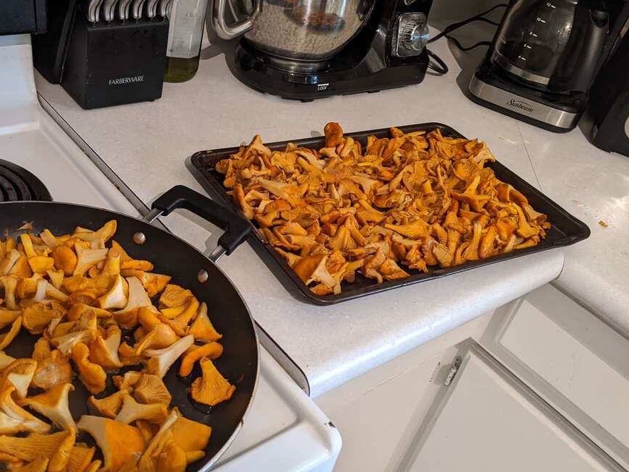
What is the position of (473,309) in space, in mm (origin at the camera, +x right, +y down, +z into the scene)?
(177, 83, 742)

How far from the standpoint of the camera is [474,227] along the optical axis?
790mm

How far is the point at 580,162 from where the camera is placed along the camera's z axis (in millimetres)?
1075

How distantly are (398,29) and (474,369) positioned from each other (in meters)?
0.56

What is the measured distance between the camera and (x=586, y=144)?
113 cm

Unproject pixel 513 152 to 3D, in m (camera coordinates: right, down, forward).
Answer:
(0.31, -0.13, 1.06)

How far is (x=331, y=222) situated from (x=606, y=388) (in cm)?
41

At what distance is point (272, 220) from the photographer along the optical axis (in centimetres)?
74

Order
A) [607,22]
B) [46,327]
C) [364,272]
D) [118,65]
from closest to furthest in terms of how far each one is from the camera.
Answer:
[46,327] → [364,272] → [118,65] → [607,22]

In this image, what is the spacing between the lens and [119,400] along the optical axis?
49cm

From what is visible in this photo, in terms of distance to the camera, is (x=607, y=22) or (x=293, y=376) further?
(x=607, y=22)

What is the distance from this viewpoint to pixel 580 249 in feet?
2.86

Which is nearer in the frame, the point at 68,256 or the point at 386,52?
the point at 68,256

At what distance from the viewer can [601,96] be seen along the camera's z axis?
114 centimetres

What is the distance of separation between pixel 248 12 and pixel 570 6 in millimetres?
499

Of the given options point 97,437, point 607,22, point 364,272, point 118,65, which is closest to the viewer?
point 97,437

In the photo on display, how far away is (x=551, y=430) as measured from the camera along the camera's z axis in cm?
91

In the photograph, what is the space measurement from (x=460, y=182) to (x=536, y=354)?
0.26 metres

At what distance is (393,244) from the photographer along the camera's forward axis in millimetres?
748

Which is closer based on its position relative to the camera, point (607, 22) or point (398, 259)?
point (398, 259)

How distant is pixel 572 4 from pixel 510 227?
45 cm

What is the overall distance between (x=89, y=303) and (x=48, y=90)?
18.1 inches

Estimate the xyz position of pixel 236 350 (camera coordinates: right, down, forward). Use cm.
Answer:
(-7, 10, 57)
